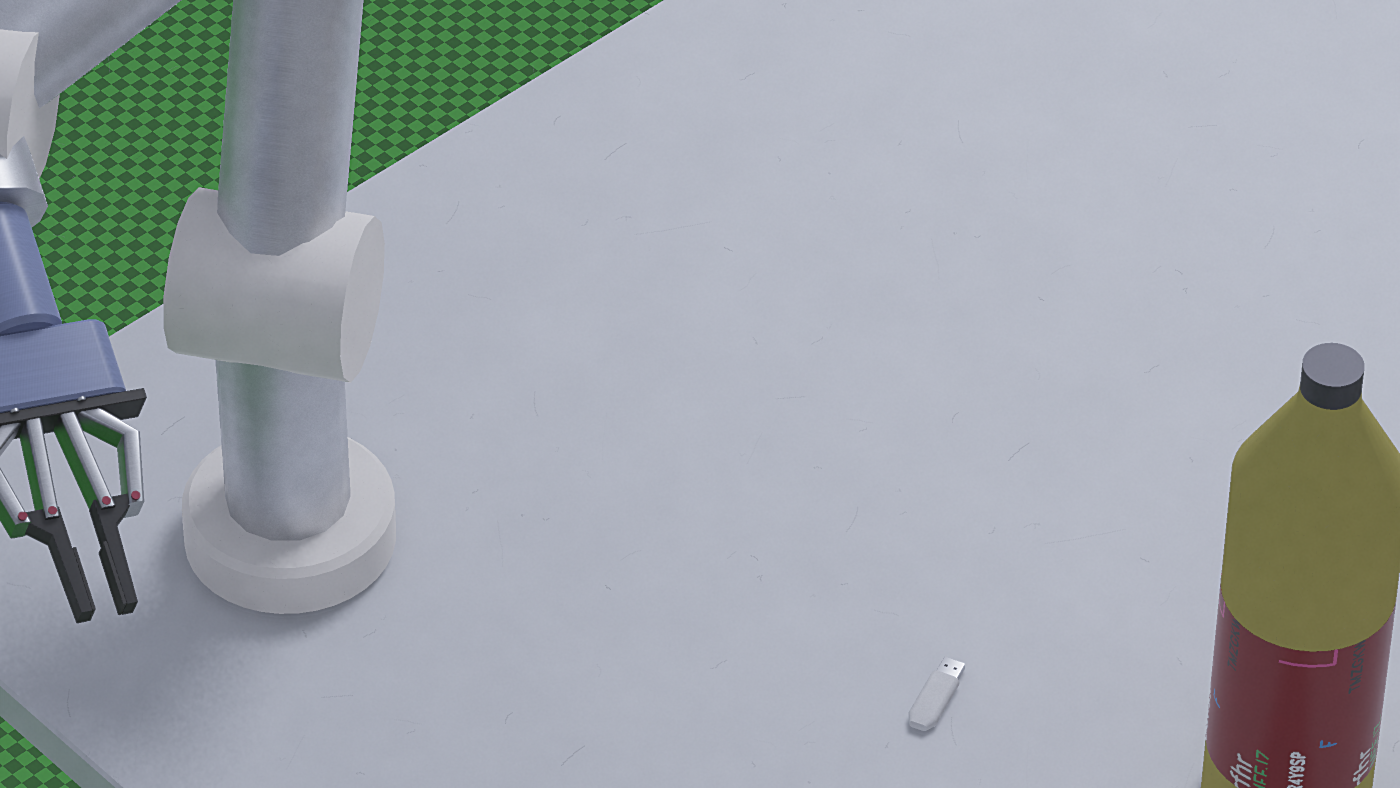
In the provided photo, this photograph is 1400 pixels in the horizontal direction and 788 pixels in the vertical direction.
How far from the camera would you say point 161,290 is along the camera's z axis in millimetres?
4746

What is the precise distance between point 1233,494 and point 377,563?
1.661 feet

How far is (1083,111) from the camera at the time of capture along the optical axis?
11.476 feet

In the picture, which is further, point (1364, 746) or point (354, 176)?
point (354, 176)

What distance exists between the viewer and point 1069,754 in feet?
10.325

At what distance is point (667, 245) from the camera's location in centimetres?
341.7

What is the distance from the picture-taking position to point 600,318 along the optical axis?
11.072 feet

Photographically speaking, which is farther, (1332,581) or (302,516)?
(302,516)

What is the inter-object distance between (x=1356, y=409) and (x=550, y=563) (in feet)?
1.703

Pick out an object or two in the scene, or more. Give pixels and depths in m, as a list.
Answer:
- bottle [1306, 590]: 2.959 m

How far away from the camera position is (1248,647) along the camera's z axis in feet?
9.863

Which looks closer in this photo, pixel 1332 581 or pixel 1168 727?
pixel 1332 581

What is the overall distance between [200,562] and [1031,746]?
0.452m

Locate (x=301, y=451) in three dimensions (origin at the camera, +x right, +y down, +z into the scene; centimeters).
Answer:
(-20.8, 3.0, 315.9)

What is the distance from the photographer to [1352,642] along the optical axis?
9.812 feet

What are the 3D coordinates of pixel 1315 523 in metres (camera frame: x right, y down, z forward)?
(0.298, 0.063, 2.932)

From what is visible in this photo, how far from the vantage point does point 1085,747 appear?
3.151m

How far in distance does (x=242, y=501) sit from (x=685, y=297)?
0.322 meters
